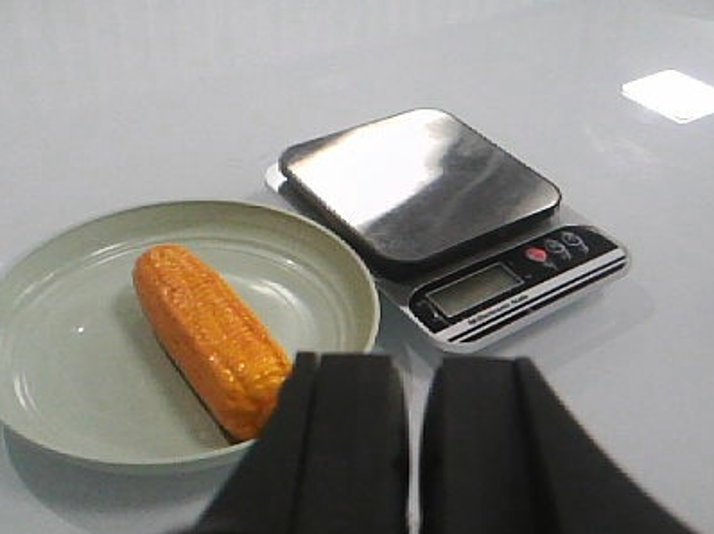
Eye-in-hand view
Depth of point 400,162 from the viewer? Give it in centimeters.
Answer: ~55.5 cm.
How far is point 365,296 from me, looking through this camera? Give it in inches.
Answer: ~18.4 in.
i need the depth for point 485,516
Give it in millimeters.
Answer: ~85 mm.
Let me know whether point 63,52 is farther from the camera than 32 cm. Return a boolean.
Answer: True
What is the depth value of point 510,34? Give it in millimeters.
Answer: ~821 mm.
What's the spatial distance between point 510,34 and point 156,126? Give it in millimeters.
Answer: ~354 mm.
